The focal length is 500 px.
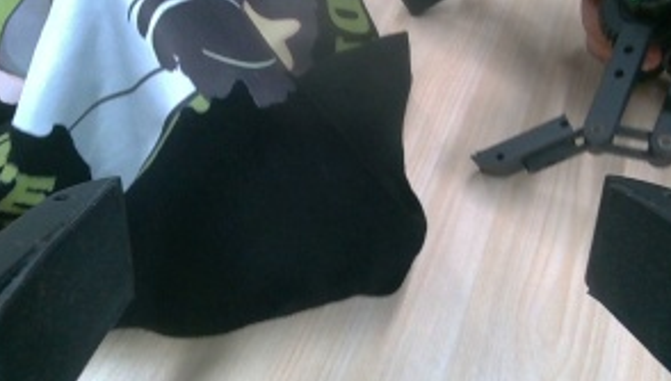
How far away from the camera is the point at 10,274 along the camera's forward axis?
6.1cm

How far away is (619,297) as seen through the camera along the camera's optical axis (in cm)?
9.0

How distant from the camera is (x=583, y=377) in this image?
19.9 cm

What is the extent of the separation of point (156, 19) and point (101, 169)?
1.69 inches

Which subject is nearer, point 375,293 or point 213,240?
point 213,240

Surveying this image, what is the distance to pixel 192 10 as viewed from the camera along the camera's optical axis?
0.386 feet

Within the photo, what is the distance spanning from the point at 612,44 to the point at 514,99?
57 millimetres

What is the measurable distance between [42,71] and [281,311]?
98 mm

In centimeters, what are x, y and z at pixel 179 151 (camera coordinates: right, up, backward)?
(-3.7, 0.9, -11.5)

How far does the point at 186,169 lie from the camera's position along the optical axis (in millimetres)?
119

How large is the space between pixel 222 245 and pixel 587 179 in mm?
189

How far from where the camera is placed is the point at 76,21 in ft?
0.377

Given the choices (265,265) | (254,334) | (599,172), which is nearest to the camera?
(265,265)

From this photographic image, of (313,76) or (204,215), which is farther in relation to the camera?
(313,76)

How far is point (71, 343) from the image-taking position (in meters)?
0.073

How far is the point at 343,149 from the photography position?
5.61 inches

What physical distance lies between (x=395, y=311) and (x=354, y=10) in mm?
138

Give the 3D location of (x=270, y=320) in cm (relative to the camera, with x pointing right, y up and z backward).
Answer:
(-2.3, -4.5, -17.4)

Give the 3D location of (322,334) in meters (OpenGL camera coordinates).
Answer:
(-0.005, -0.050, -0.177)

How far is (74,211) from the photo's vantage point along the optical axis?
0.245 feet

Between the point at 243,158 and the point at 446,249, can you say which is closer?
the point at 243,158

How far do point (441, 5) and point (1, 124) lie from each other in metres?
0.220

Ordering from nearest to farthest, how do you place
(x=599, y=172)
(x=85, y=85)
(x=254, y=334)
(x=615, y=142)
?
(x=85, y=85), (x=254, y=334), (x=615, y=142), (x=599, y=172)
